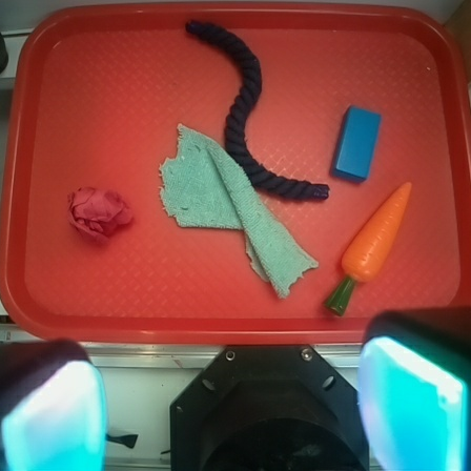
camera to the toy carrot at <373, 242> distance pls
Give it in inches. I'd say 10.9 inches.
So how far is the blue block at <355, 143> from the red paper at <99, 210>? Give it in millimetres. Roughly 214 millimetres in a straight line.
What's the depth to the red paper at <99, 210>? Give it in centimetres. The depth is 25.9 centimetres.
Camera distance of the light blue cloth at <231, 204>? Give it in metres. Maybe 0.288 metres.
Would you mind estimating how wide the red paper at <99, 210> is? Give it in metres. About 0.041 metres, judging by the image.
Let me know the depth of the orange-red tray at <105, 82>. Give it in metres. Maybe 0.302 metres.
